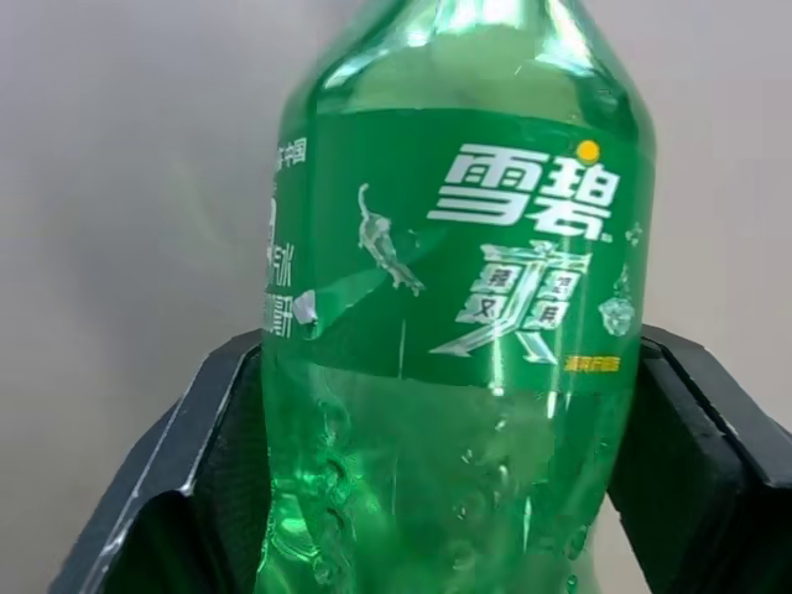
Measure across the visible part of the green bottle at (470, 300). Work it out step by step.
Actual size ≈ 5.4 cm
Edges: (266, 287), (642, 312)
Apparent size = √((642 - 266)² + (312 - 287)²) = 377 px
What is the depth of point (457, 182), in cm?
6.2
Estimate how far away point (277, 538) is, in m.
0.072
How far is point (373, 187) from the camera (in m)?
0.063
